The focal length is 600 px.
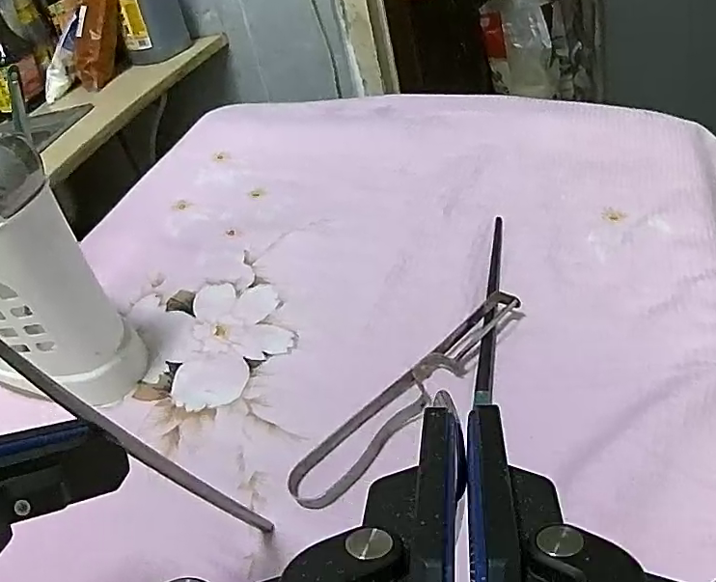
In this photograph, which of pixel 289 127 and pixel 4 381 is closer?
pixel 4 381

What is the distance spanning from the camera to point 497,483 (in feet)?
0.303

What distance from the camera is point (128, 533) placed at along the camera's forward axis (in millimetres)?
260

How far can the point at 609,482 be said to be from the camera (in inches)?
8.58

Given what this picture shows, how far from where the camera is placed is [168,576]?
9.38 inches

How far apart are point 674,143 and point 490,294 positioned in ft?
0.683

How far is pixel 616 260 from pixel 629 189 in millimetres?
74

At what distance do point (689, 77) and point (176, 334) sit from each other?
1.075 metres

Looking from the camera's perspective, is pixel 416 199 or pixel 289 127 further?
pixel 289 127

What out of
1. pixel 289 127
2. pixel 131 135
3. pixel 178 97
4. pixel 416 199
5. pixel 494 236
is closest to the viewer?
pixel 494 236

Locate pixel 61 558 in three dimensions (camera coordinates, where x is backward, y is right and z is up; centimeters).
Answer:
(-25.5, -15.7, -13.5)

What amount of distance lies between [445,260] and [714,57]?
962 mm

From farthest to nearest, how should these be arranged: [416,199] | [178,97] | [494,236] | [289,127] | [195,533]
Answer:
[178,97]
[289,127]
[416,199]
[494,236]
[195,533]

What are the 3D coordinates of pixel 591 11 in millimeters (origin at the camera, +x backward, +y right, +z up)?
(-1199, 527, 659)

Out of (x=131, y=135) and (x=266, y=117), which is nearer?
(x=266, y=117)

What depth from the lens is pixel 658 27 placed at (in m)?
0.934

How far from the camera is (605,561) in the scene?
0.231 feet

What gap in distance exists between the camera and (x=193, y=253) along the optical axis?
1.362 ft

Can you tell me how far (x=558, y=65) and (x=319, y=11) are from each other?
1.036 m

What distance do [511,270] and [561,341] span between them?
6.1 centimetres

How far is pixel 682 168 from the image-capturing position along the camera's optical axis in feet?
1.193

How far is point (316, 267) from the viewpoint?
37.1cm

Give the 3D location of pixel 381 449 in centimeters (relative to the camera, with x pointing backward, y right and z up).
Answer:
(-26.4, 1.0, -7.2)
